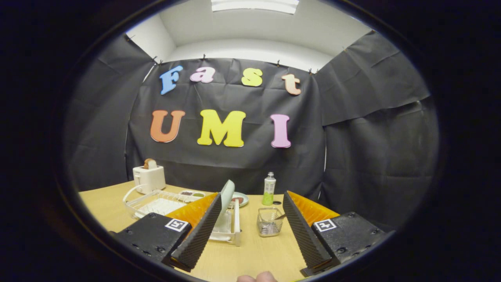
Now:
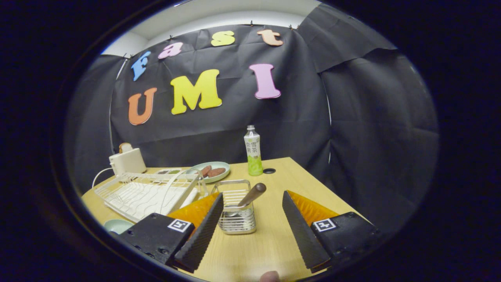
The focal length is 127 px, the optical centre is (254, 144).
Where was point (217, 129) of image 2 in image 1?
[235, 165]
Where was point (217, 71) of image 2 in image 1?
[243, 114]
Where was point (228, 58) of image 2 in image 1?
[254, 102]
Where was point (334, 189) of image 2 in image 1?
hidden
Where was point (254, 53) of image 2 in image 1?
[276, 101]
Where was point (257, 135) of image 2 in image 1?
[274, 179]
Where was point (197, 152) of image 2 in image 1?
[214, 181]
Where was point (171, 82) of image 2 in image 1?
[201, 112]
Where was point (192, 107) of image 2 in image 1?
[217, 142]
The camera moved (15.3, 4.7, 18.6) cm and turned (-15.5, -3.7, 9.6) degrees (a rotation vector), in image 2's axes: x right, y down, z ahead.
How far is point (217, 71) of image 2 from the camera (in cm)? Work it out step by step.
In image 1: (243, 114)
Lens distortion: too large to triangulate
Depth by eye: about 64.3 cm
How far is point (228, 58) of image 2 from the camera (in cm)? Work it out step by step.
In image 1: (254, 102)
Lens distortion: too large to triangulate
Depth by eye: about 63.5 cm
